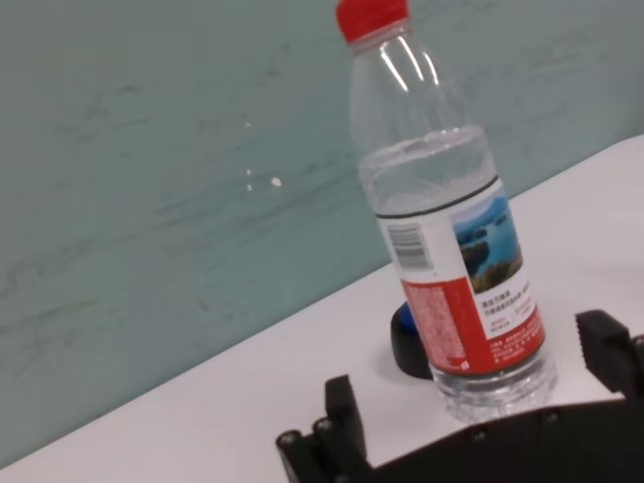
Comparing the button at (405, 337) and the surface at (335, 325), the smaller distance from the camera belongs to the button at (405, 337).
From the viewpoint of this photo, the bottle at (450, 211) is 11 inches away.
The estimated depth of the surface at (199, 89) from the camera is 21 inches.
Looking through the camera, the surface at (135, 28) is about 19 inches away.
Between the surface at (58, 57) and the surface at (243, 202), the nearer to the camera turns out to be the surface at (58, 57).
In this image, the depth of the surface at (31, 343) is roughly 19 inches.
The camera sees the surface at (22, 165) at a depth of 19 inches.
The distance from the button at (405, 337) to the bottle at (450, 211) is 6 inches.
